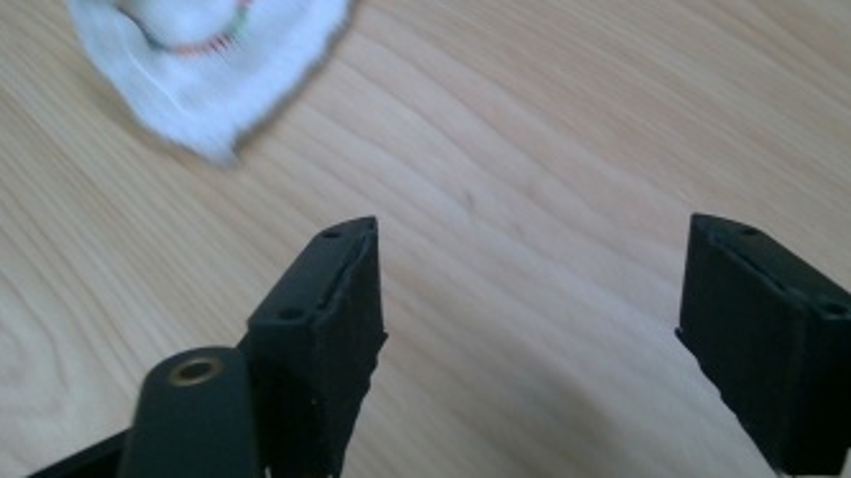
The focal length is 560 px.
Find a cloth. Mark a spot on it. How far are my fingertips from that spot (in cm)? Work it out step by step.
Where the fingertips would meet: pixel (528, 246), depth ≈ 11.2 cm
Cloth: pixel (218, 16), depth ≈ 18.6 cm
Forward = object depth - fingertip depth = 18.6 - 11.2 = 7.4 cm
Right of the fingertips ≈ -9.8 cm
Down from the fingertips ≈ -7.3 cm
Total distance = √(forward² + right² + down²) = √(7.4² + (-9.8)² + (-7.3)²) = 14.3 cm
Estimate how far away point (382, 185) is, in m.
0.158
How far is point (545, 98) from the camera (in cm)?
17.6
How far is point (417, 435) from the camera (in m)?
0.126
